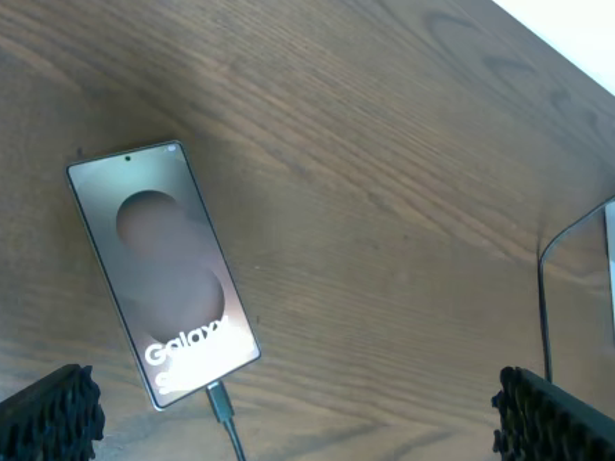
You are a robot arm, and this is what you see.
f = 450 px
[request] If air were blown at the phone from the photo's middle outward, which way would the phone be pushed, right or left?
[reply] left
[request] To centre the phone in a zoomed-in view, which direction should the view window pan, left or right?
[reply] left
